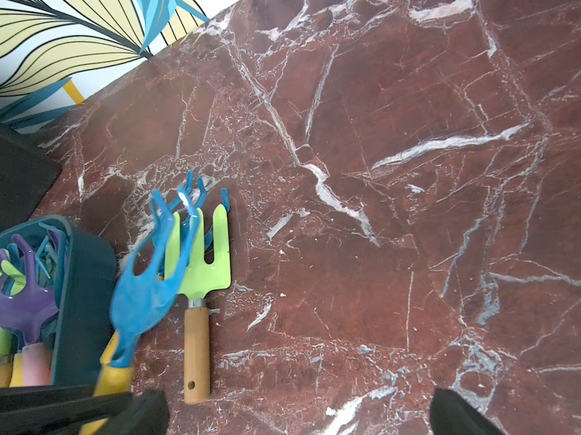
[request] Along the approach direction, how far must the gripper still advance to reach the purple rake at x=22, y=296?
A) 10.0 cm B) 5.6 cm C) 17.8 cm D) 32.0 cm
[reply] C
[request] Is the green hand fork at x=207, y=266 on the left or right of the gripper as seen in the photo?
A) left B) right
[reply] A
[request] Along the approach direction, how far is the green hand fork at x=207, y=266 past the fingertips?
A) 4.5 cm B) 2.2 cm C) 9.3 cm D) 19.2 cm
[reply] D
[request] What is the separation between the fingertips and the storage box at x=92, y=275?
A) 31.0 cm B) 53.2 cm
[reply] A
[request] Do we move right or left to line up with the purple rake at x=22, y=296?
A) right B) left
[reply] B
